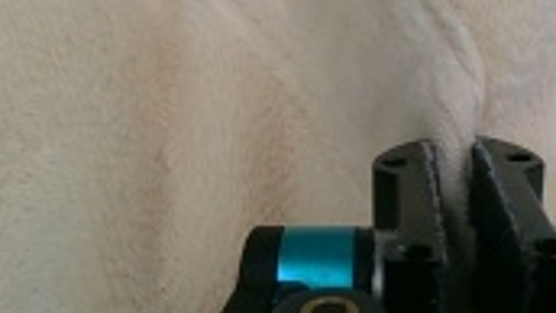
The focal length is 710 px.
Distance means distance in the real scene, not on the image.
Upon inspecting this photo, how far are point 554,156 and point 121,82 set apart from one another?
106mm

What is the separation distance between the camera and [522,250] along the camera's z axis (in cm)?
7.6

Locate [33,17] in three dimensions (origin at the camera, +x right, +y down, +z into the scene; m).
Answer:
(-0.061, -0.035, 0.190)

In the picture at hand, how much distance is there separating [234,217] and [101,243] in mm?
28

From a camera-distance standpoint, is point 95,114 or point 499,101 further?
point 95,114

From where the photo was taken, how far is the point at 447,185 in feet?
0.371

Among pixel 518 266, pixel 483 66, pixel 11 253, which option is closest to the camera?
pixel 518 266

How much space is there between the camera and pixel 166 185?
163 millimetres

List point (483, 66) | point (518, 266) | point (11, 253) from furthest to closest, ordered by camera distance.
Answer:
point (11, 253) > point (483, 66) > point (518, 266)

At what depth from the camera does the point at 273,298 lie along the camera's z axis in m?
0.082

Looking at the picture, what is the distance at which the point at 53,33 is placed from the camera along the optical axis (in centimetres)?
18.7

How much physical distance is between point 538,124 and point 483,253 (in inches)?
2.53

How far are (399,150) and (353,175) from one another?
3.9 cm

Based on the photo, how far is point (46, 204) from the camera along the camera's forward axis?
0.537 feet

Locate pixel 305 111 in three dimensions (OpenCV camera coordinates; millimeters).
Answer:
(7, -10, 161)

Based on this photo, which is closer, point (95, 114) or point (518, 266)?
point (518, 266)

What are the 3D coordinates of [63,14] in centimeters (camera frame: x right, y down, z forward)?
(-5.4, -3.6, 18.9)

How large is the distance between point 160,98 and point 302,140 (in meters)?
0.039

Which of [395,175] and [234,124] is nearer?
[395,175]

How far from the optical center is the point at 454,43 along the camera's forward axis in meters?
0.121

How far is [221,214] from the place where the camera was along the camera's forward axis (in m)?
0.154

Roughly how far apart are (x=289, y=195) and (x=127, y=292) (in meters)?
0.038

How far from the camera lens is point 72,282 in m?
0.150
